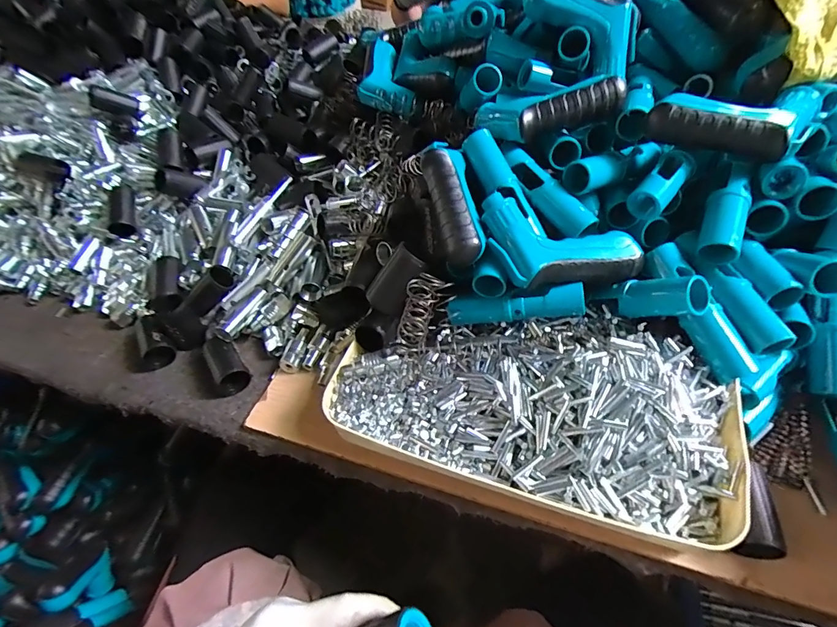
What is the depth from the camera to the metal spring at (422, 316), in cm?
37.7
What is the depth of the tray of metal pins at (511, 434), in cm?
35.6
